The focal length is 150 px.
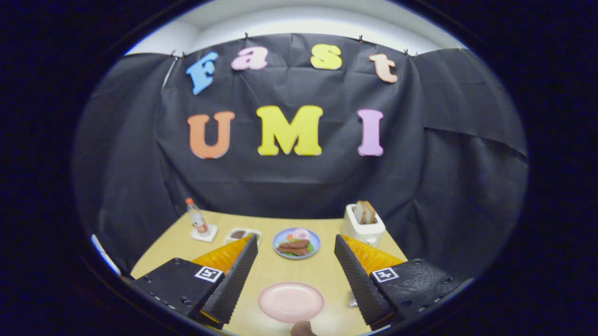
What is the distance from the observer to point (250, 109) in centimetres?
74.2

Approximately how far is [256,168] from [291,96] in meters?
0.480

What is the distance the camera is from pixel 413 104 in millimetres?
690

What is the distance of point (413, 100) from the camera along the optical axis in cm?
68.5

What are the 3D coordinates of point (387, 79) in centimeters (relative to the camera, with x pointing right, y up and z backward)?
(54.1, 63.9, -67.7)

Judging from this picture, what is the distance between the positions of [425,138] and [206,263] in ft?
3.734

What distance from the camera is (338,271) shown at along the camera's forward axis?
0.420 m

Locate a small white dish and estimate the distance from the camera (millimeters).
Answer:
[240, 233], 605 millimeters

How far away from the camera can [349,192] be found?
2.843 feet

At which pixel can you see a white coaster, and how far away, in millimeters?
(210,235), 558 millimeters

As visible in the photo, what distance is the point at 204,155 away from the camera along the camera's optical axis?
2.568 ft

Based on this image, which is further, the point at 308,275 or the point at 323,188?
the point at 323,188

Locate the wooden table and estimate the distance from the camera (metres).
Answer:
(273,269), 0.435 metres

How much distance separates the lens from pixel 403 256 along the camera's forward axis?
0.426 m

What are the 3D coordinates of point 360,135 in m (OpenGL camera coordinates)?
(0.341, 0.212, -0.789)

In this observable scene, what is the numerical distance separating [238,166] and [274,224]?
40.9cm

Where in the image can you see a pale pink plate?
(291,302)

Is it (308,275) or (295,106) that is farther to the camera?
(295,106)

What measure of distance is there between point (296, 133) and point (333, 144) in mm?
205

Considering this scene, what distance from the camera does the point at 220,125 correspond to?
0.751 m
